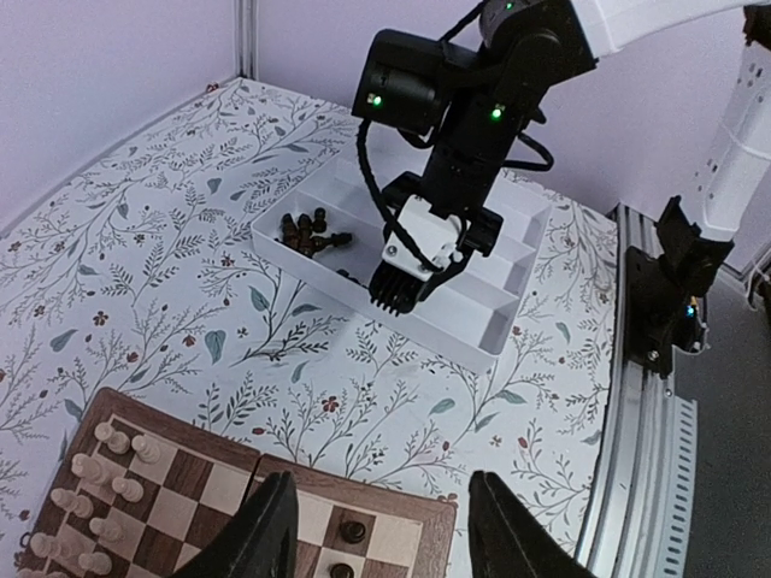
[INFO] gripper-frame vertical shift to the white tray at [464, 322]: down by 11.5 centimetres
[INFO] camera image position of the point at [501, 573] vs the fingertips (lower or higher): lower
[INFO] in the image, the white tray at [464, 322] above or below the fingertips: above
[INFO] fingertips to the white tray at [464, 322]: 30.9 centimetres
